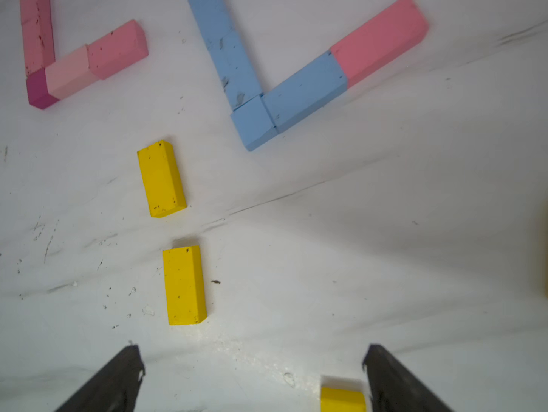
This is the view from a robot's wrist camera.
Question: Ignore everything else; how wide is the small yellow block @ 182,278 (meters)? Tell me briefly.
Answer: To fit around the small yellow block @ 182,278, the fingers should spread 0.033 m.

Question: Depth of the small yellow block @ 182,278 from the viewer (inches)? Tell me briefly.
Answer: The small yellow block @ 182,278 is at a depth of 8.5 in.

